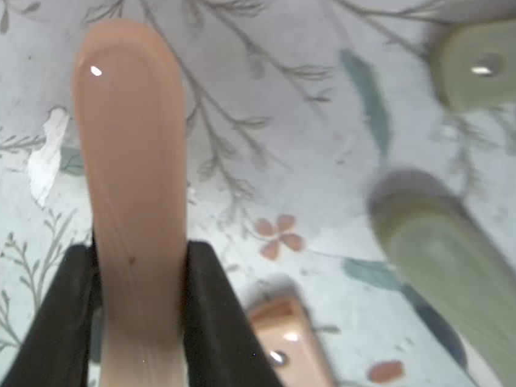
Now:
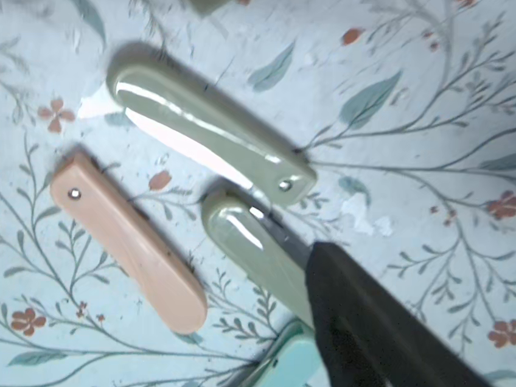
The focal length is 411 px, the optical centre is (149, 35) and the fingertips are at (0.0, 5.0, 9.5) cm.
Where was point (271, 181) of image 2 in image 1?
out of view
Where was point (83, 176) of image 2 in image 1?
[299, 337]
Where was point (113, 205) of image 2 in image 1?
out of view
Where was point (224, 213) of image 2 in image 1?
out of view
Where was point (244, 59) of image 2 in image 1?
out of view
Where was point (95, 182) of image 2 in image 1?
[311, 351]
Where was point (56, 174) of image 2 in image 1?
[259, 319]
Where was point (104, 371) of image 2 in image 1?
out of view
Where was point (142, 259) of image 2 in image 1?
out of view
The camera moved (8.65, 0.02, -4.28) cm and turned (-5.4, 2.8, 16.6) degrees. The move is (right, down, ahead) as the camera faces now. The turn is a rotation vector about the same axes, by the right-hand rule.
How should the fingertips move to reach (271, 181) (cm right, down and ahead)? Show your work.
In image 1: out of view, so can't triangulate
Depth by eye ≈ 17.4 cm
Right of the camera ≈ 5.2 cm
Down from the camera ≈ 5.8 cm
From the fingertips = (right, down, depth) - fingertips = (5.2, 5.8, 17.4) - (0.0, 5.0, 9.5) = (5.2, 0.8, 7.9) cm
Between the fingers? no
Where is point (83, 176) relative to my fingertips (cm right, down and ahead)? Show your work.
In image 1: (299, 337)
Lens distortion: small
Corrected for the turn = (299, 337) rotated by (5.4, -2.8, -16.6) degrees = (338, 229)
Shift in x = 338 - 83 = 255 px
Pixels from centre = 338 - 149 = 189 px
Depth = (focal length · move right - pixels from centre · move ahead) / shift = (411 · 8.65 - 189 · (-4.28)) / 255 = (3555.15 - (-808.92)) / 255 = 4364.07 / 255 = 17.1 cm
Right of the camera ≈ -2.7 cm
Down from the camera ≈ 5.5 cm
From the fingertips = (right, down, depth) - fingertips = (-2.7, 5.5, 17.1) - (0.0, 5.0, 9.5) = (-2.7, 0.5, 7.6) cm
Between the fingers? no
